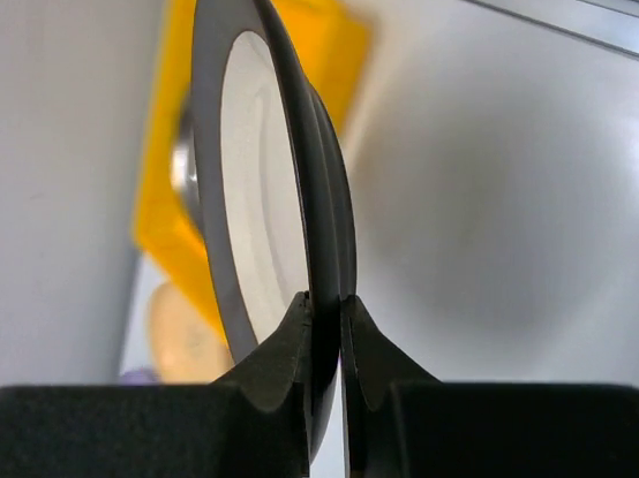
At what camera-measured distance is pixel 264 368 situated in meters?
0.086

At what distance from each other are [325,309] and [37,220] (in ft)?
2.369

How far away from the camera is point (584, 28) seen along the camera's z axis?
0.937ft

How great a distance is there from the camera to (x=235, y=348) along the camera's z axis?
0.274 metres

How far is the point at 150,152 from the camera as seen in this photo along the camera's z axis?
0.604 meters

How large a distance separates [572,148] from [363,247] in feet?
0.654

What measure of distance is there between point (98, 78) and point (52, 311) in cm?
42.2

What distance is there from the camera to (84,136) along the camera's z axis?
0.674 meters

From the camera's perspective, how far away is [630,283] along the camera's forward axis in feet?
0.943

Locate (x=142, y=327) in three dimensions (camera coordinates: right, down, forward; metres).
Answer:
(-0.307, 0.154, 0.798)

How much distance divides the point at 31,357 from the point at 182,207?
468 millimetres

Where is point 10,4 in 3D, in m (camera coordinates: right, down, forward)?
(-0.360, -0.275, 0.535)

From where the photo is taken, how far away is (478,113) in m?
0.341

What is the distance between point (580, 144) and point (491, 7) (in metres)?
0.122

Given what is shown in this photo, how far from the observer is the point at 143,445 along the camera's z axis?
0.032 metres

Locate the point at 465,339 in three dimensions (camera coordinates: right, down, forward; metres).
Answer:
(0.122, 0.084, 0.375)

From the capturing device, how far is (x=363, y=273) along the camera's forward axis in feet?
1.436

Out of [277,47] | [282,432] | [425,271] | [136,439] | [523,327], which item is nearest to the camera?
[136,439]

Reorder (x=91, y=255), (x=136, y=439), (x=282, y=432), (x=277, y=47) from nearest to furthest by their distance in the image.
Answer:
(x=136, y=439), (x=282, y=432), (x=277, y=47), (x=91, y=255)

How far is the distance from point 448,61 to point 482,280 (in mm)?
176

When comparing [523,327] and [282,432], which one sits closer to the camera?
[282,432]

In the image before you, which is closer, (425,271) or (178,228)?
(425,271)
